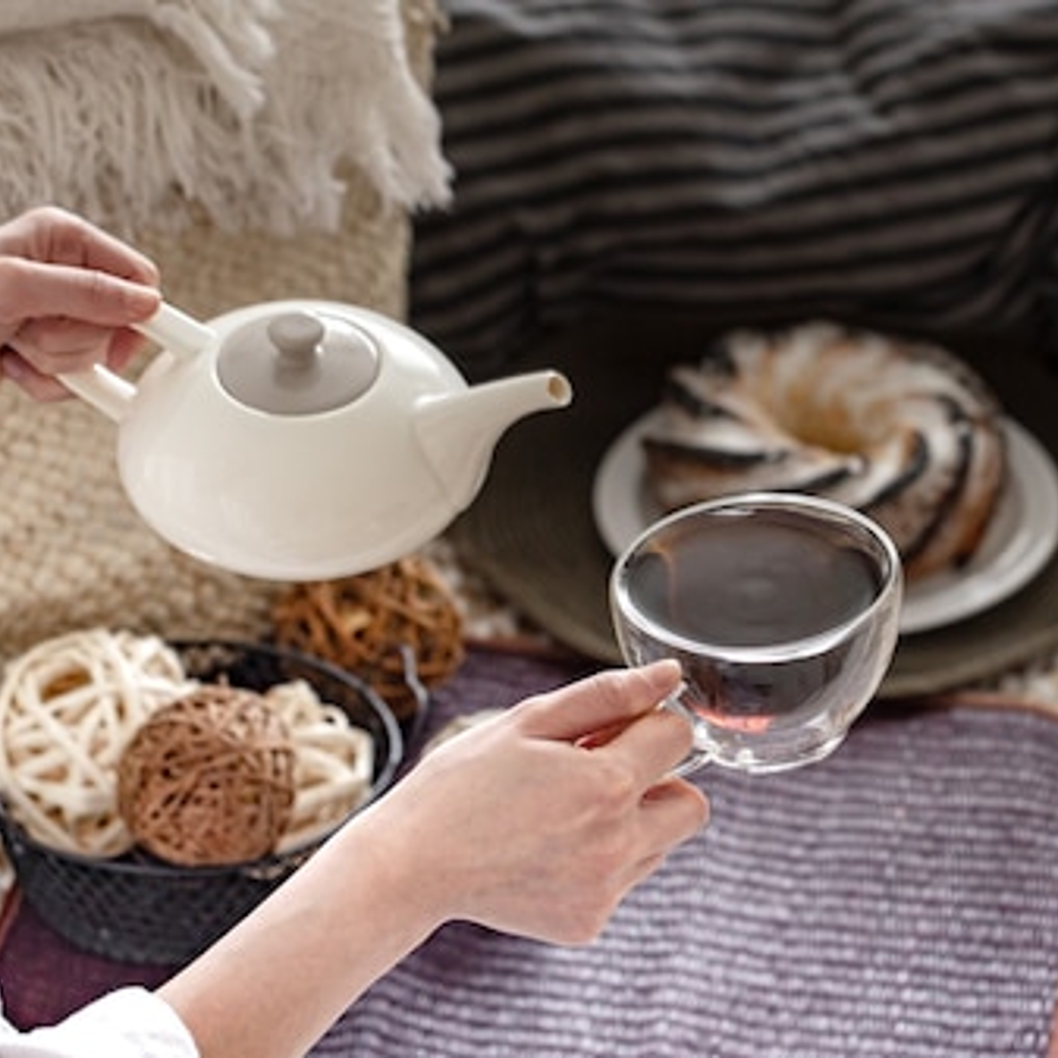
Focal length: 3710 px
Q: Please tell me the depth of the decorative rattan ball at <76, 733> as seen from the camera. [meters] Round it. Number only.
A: 1.8
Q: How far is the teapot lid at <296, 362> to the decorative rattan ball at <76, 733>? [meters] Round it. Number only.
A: 0.3
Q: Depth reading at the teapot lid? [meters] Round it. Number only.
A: 1.6
